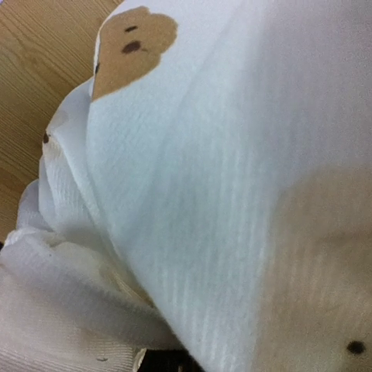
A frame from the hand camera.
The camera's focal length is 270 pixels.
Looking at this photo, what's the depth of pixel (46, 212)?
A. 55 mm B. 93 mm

B

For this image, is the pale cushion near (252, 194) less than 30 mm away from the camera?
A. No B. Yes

A

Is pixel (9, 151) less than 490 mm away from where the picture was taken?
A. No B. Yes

B

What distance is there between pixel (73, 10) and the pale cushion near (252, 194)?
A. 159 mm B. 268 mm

B

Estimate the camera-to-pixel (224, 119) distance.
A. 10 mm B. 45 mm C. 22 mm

B

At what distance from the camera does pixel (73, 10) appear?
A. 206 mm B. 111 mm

A

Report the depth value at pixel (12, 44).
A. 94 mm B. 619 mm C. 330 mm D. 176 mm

D

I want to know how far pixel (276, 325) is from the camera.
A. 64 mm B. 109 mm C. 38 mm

C

